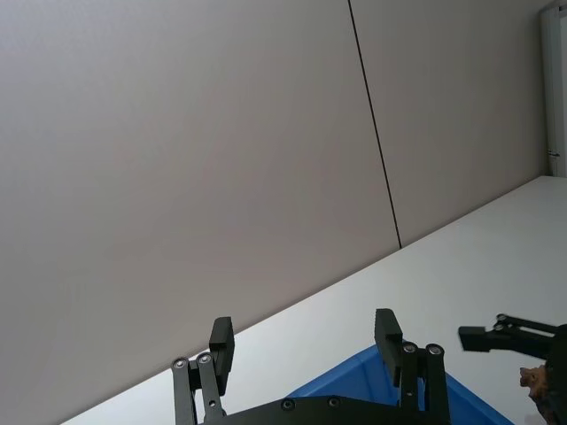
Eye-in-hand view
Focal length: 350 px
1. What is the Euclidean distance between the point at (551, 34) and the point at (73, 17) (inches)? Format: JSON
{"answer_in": 34.3}
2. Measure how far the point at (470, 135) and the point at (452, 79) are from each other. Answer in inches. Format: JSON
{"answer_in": 4.9}
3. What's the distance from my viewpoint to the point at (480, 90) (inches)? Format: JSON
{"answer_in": 27.8}
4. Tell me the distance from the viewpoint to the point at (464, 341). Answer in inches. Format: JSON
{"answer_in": 10.1}
